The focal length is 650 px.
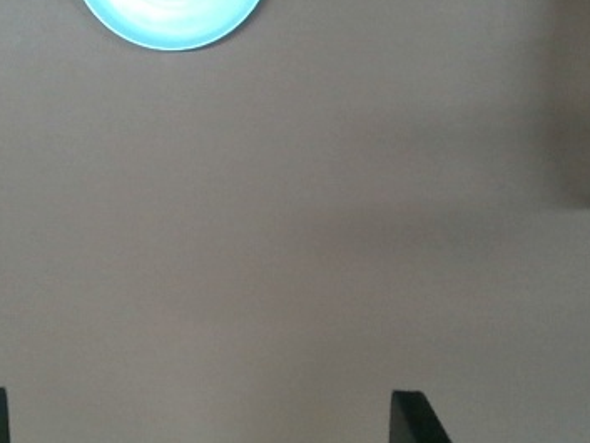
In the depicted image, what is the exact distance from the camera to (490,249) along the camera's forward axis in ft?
2.151

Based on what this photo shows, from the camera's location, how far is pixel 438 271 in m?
0.659

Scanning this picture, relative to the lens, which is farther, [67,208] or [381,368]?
[381,368]

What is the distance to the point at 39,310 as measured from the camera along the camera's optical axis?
2.131ft

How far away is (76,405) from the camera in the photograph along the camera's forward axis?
2.225 feet

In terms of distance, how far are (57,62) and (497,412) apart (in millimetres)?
565

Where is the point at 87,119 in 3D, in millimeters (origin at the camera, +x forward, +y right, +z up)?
(603, -200, 98)

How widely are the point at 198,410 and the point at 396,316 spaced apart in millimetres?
229

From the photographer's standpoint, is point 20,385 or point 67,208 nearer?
point 67,208

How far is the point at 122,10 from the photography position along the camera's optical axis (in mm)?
572

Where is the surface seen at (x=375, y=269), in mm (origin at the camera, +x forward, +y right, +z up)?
(655, 78, -47)

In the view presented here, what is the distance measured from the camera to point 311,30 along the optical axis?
593 millimetres

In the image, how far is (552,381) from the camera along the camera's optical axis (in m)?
0.695

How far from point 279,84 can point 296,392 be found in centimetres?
31.6

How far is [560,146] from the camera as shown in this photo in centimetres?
63.3

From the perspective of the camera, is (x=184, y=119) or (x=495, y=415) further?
(x=495, y=415)

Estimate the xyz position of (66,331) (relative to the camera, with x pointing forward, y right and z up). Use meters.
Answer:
(0.657, -0.237, -0.114)

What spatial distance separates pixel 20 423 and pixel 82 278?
18.1 cm

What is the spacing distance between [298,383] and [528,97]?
36.2 centimetres

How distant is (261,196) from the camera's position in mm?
631

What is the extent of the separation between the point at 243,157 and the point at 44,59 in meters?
0.211
